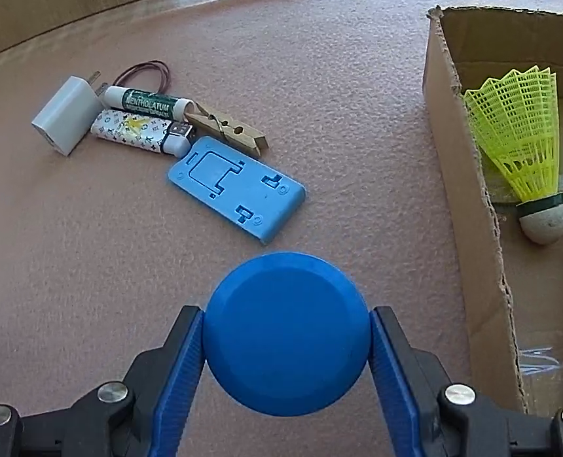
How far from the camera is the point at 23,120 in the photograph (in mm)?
299

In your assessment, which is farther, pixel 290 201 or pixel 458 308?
pixel 290 201

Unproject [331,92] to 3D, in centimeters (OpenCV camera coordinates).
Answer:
(3.2, -8.7, 24.7)

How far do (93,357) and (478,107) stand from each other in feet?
0.762

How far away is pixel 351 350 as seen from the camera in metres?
0.109

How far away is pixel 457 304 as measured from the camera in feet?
0.581

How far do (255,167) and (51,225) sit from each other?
0.472ft

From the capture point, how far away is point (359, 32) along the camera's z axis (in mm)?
269

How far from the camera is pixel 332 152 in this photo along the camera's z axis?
0.225 meters

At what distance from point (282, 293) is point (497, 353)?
3.06 inches

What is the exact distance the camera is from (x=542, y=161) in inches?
6.23

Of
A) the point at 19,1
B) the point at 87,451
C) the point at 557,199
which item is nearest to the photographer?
the point at 87,451

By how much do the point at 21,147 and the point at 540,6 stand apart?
1.518 ft

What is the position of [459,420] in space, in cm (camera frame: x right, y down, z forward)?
(3.5, 3.9, 6.9)

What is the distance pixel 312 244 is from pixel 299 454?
4.02 inches

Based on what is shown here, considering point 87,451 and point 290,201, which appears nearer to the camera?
point 87,451

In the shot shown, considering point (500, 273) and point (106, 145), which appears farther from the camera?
point (106, 145)

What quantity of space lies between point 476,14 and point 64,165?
11.18 inches

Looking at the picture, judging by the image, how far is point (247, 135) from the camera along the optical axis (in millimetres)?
227

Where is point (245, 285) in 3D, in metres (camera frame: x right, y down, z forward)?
(-0.011, 0.017, 0.117)

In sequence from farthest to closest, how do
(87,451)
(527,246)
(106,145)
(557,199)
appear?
1. (106,145)
2. (527,246)
3. (557,199)
4. (87,451)

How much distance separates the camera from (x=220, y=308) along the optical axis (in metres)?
0.115

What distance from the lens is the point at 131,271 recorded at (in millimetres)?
213
